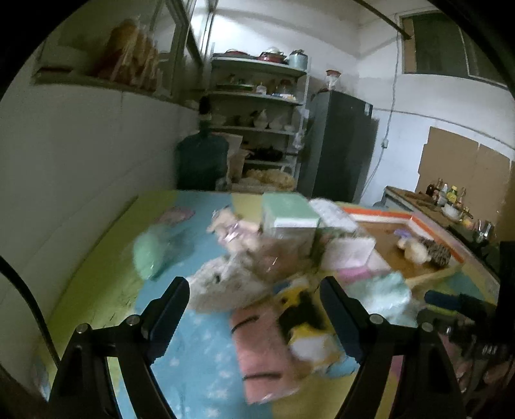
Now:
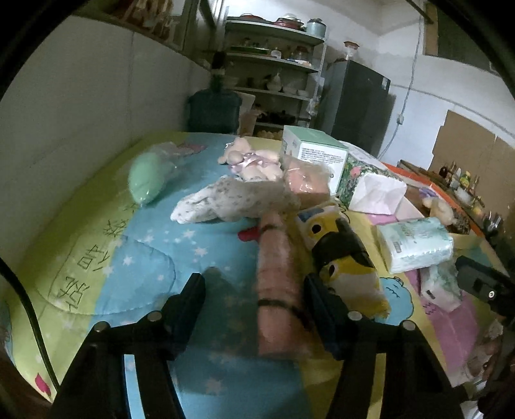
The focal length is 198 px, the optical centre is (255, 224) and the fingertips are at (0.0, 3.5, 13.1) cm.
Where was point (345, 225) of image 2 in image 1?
[307, 296]
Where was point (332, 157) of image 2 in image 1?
[304, 227]
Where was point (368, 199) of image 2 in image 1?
[338, 259]
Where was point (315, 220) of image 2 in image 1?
[284, 293]
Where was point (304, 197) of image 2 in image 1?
[278, 270]
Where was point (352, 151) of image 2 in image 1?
[325, 213]
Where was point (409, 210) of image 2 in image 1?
[378, 262]
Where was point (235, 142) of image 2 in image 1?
[220, 212]
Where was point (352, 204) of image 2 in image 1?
[323, 265]
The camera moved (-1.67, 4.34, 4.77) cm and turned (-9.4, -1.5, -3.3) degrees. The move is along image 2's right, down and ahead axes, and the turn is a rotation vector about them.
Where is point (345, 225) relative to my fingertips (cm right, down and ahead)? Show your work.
Same point in image 1: (307, 296)
Lens distortion: too large to triangulate
Depth by eye ≈ 14.0 cm
Right of the camera ≈ 6.8 cm
Down from the camera ≈ 0.1 cm
Offset = (right, down, depth) − fingertips = (6.8, 0.1, 14.0) − (0.0, 3.5, 13.1) = (6.8, -3.4, 0.9) cm
If I closed now, would that point be between the fingertips? no
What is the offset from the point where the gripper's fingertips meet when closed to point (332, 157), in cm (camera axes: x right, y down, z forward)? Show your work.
Same point in image 1: (304, 227)
Lens distortion: too large to triangulate
Depth by eye ≈ 21.0 cm
Right of the camera ≈ 9.0 cm
Down from the camera ≈ -7.9 cm
Offset = (right, down, depth) − fingertips = (9.0, -7.9, 21.0) − (0.0, 3.5, 13.1) = (9.0, -11.4, 7.9) cm
If I closed now, would that point be between the fingertips? no
